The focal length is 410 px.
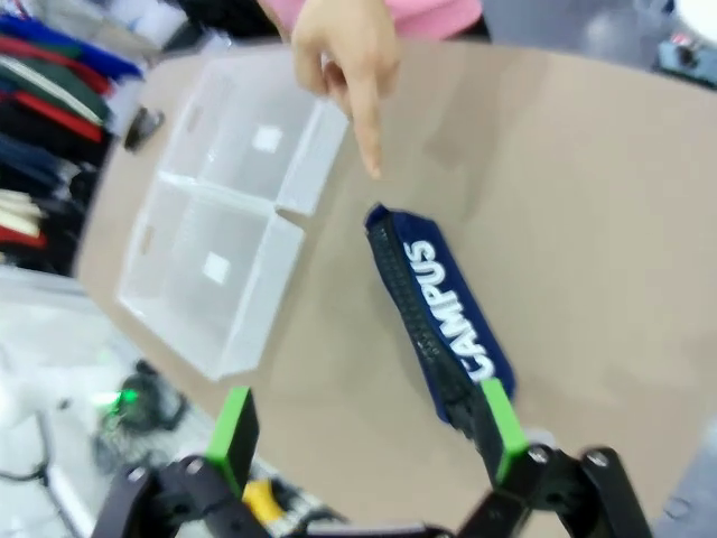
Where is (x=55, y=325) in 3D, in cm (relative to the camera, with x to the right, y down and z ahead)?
(-151.8, 24.3, 163.2)

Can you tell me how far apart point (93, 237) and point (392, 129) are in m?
0.777

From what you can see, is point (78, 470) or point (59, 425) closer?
point (78, 470)

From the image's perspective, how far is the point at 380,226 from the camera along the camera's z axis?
1.190ft

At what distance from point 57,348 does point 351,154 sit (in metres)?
1.981

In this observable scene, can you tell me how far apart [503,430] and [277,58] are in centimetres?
56.1

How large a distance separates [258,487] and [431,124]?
59.6cm

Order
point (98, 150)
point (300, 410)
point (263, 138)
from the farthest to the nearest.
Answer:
point (98, 150)
point (263, 138)
point (300, 410)

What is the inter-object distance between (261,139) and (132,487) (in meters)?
0.572

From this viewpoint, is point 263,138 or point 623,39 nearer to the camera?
point 263,138

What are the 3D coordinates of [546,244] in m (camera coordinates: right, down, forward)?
(0.182, -0.031, 0.367)

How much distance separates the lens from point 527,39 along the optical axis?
1.317m

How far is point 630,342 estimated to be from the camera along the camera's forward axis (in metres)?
0.313

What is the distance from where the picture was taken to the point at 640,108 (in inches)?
12.94

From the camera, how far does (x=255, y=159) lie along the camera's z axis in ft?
1.902

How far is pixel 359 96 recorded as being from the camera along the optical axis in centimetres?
28.6

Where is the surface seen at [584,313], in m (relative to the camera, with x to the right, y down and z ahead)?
(0.211, 0.034, 0.339)

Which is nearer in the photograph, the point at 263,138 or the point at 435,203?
the point at 435,203

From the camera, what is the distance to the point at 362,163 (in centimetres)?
48.6

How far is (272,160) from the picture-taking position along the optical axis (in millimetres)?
560

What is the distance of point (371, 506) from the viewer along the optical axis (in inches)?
16.14

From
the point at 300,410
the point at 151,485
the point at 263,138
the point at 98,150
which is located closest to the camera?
the point at 151,485

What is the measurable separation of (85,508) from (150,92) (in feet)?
3.753
